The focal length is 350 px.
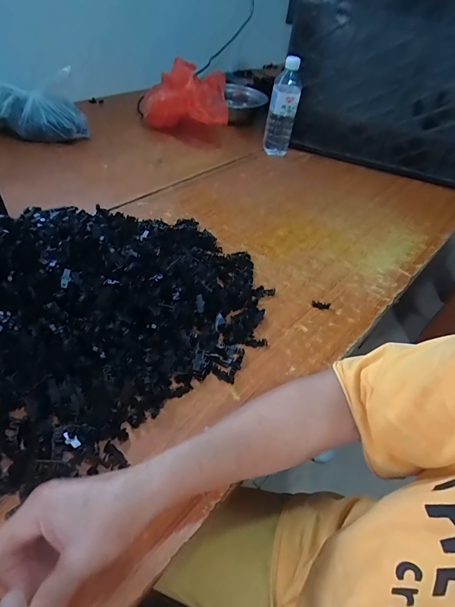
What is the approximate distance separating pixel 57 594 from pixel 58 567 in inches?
0.60

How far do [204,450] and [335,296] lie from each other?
37.8 cm

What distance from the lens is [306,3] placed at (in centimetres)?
83.1

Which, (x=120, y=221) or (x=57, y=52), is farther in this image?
(x=57, y=52)

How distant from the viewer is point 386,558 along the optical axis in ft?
0.81

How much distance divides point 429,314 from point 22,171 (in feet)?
5.10

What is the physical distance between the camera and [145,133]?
0.94 meters

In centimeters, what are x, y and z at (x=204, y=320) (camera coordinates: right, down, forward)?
(-3.3, 2.4, 50.8)

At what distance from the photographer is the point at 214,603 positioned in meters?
0.41

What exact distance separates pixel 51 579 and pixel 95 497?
2.28 inches

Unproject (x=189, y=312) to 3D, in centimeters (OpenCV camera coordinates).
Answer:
(-5.4, 1.2, 50.5)

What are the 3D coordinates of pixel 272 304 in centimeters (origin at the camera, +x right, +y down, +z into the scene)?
(7.2, 0.1, 56.1)

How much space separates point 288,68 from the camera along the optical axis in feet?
2.82

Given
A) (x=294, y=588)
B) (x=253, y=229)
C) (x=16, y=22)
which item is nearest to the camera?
(x=294, y=588)

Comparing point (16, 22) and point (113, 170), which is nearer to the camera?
point (113, 170)

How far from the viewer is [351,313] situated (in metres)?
0.56

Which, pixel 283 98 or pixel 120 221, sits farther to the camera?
pixel 283 98

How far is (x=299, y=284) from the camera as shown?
0.60 metres

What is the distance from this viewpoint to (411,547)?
23.6 cm

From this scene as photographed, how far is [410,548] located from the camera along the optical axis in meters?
0.24

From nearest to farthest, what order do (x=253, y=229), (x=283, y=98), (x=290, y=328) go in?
(x=290, y=328) → (x=253, y=229) → (x=283, y=98)

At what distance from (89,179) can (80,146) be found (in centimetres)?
13.8

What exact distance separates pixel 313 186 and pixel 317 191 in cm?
1.7
